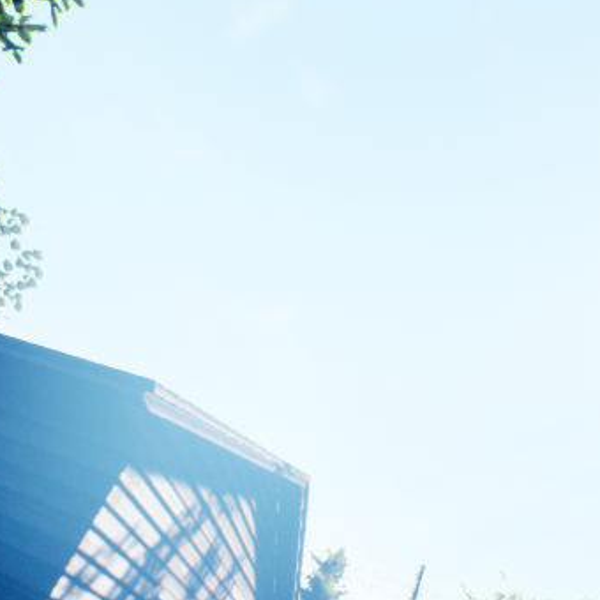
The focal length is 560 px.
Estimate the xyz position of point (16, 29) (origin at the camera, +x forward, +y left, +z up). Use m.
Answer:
(10.29, 4.86, 4.45)

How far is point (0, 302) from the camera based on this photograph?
33175 millimetres

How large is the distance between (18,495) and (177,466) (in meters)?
1.74

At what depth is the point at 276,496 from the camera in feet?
34.6

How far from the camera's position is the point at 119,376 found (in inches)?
167

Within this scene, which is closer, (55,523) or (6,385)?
(55,523)

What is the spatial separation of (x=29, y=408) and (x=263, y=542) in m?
6.43

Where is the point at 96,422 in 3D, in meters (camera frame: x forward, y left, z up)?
(5.42, 2.06, -1.26)

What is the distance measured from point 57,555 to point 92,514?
0.45m

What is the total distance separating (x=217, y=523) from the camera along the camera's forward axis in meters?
7.76

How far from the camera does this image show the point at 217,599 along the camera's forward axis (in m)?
8.52

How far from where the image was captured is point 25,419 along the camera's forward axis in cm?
553

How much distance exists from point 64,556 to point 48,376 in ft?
5.27

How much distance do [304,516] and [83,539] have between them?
676cm

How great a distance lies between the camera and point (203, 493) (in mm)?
7024

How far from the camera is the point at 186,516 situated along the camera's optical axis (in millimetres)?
6633

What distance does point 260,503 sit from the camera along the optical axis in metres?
9.61

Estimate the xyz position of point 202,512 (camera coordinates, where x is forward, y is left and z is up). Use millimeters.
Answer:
(7105, 1321, -2879)

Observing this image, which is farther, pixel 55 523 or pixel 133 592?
pixel 133 592

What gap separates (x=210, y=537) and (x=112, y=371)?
4.44 meters
